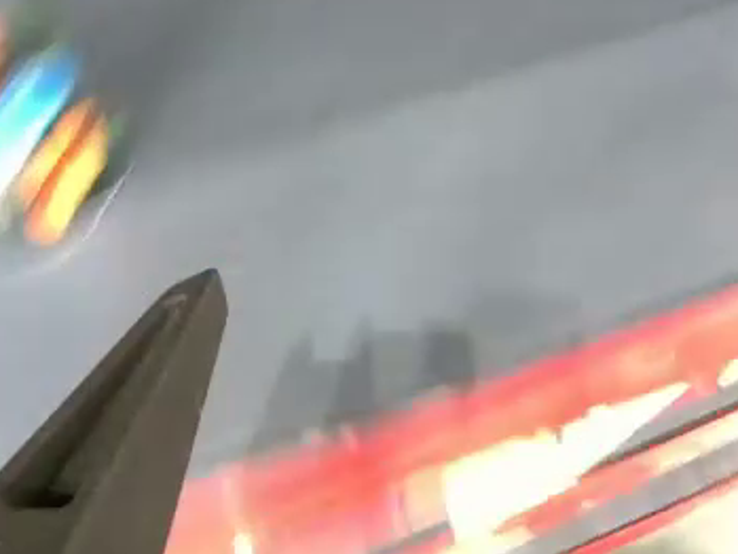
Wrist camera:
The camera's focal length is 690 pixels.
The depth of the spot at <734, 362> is 26 cm.
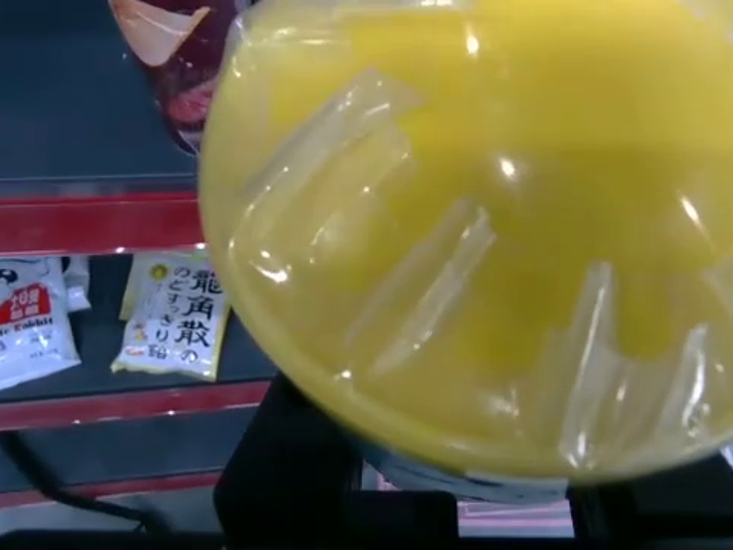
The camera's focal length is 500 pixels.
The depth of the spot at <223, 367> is 69 cm.
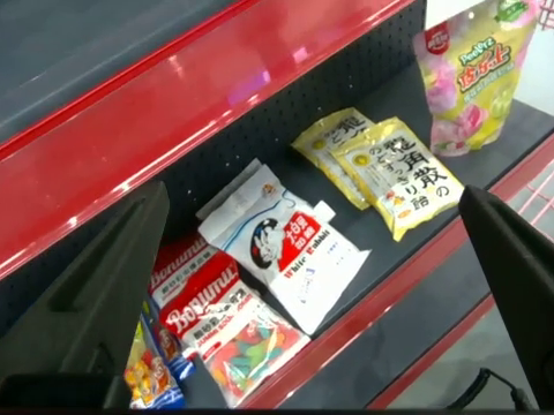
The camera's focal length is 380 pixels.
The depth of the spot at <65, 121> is 15 cm.
